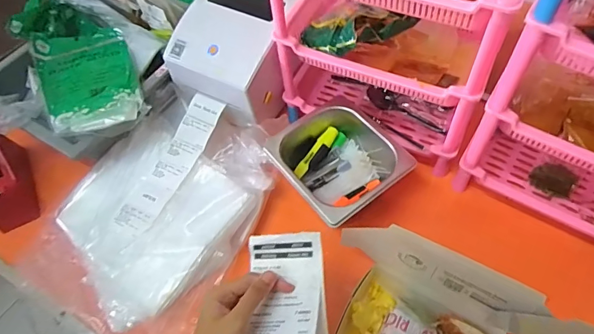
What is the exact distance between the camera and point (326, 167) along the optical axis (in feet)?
2.20

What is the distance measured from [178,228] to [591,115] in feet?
1.91

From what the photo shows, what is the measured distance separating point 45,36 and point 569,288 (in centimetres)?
100.4

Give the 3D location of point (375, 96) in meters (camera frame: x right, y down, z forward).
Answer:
(0.142, -0.127, 0.745)

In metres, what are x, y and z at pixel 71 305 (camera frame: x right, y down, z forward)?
(-0.313, 0.193, 0.608)

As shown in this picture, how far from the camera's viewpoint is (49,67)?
28.20 inches

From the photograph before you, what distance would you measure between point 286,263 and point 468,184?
362 millimetres

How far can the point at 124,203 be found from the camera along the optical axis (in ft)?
2.21

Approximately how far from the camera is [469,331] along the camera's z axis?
520 mm

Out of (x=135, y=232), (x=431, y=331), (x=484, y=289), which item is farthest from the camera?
(x=135, y=232)

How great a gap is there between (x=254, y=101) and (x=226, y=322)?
0.37 meters

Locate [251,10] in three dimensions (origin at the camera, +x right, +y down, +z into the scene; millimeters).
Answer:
(-87, -298, 797)

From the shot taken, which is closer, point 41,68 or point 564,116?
point 564,116

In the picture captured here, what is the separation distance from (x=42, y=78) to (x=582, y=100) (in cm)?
79.8

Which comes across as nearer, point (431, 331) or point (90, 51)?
point (431, 331)

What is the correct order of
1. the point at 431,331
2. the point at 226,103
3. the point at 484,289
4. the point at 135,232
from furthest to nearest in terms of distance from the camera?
the point at 226,103, the point at 135,232, the point at 431,331, the point at 484,289

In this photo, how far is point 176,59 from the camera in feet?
2.22

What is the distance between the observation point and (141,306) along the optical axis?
59.6 cm

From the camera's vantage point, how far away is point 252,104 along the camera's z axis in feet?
2.20

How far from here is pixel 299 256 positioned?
45.9cm

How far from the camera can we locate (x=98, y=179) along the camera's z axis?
0.70 meters

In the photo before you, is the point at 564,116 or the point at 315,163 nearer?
the point at 564,116

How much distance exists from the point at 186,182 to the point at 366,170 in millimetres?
288
